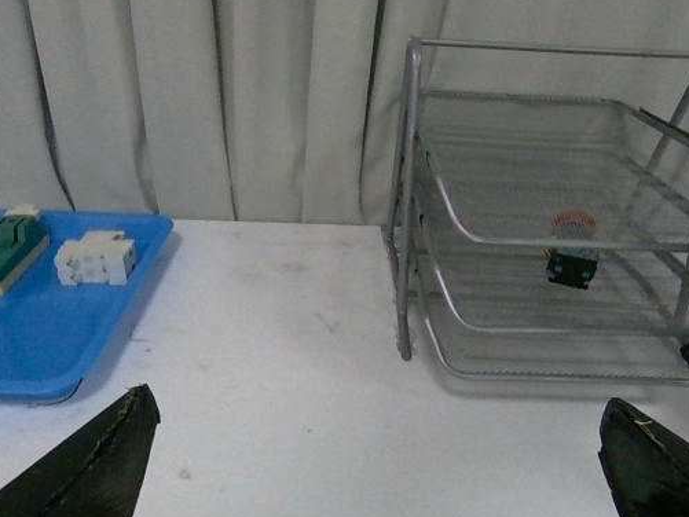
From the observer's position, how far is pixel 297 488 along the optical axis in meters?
0.38

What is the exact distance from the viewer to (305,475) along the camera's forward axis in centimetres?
39.4

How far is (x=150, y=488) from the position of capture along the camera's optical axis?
37.5 centimetres

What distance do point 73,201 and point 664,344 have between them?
0.72m

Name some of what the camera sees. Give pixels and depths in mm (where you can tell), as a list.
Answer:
- worktop (281,395): 466 mm
- blue tray (19,338)
- rack (541,120): 669 mm

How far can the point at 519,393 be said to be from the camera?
482 mm

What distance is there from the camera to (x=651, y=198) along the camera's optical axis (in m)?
0.62

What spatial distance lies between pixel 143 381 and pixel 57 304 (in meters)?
0.17

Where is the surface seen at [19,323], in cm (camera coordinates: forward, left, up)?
(53.6, 32.8, -6.6)

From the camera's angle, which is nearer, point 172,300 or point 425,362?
point 425,362

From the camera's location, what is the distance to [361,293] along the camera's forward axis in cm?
61.3

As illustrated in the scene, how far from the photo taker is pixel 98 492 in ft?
0.25

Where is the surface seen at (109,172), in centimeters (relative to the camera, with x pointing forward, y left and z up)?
(69.3, 30.1, 11.0)

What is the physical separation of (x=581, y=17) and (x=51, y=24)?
1.901 feet

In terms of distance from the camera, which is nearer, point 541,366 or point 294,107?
point 541,366

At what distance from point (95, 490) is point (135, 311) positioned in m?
0.52

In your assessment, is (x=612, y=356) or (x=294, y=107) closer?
(x=612, y=356)

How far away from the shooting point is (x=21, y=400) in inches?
17.28
